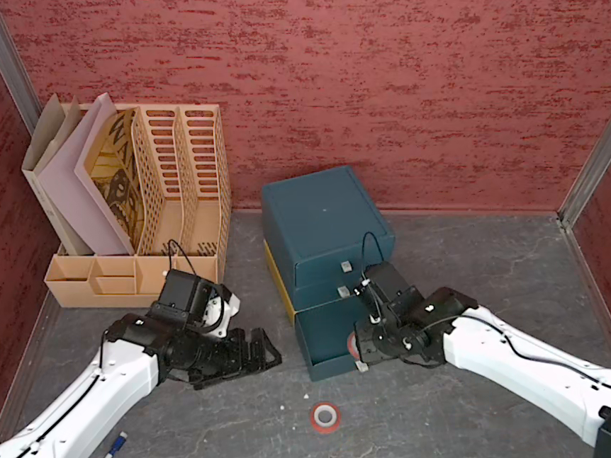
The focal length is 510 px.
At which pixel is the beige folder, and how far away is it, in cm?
(68, 243), 101.0 cm
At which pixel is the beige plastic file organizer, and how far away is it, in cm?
(174, 221), 119.5 cm
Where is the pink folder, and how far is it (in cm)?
(88, 231), 100.7 cm
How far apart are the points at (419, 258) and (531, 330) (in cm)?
27.6
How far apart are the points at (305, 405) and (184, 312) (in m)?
0.372
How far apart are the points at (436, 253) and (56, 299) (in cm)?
81.7
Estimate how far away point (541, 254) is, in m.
1.170
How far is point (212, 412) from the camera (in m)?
0.920
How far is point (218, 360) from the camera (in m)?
0.725
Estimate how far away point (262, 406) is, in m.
0.927
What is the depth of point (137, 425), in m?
0.902
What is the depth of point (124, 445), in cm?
87.8
